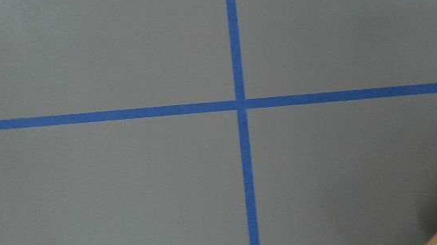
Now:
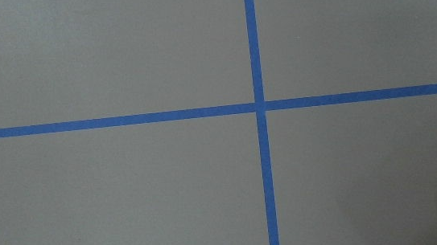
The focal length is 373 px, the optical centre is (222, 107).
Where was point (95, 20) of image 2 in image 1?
[68, 10]
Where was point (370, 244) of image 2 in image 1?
[349, 244]
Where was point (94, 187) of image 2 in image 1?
[66, 187]
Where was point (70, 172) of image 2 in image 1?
[40, 170]
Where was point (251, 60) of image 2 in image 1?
[233, 56]
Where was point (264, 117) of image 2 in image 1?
[245, 115]
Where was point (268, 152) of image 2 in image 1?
[249, 151]
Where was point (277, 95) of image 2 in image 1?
[258, 93]
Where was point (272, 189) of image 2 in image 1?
[252, 188]
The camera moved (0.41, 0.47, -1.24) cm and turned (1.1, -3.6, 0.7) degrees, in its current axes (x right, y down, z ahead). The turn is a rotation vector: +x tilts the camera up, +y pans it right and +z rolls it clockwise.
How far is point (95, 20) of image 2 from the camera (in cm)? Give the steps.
Match in image 1: (68, 10)
Lens distortion: small
Without the rotation = (68, 10) rotated by (-1.1, 3.6, -0.7) degrees = (94, 21)
Shift in x = 94 − 95 = -1 px, too small to triangulate
Depth by eye ≈ 41.8 cm
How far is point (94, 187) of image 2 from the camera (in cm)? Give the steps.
Match in image 1: (66, 187)
Lens distortion: small
Without the rotation = (66, 187) rotated by (-1.1, 3.6, -0.7) degrees = (93, 194)
Shift in y = 194 − 187 = 7 px, too small to triangulate
Depth by eye ≈ 40.8 cm
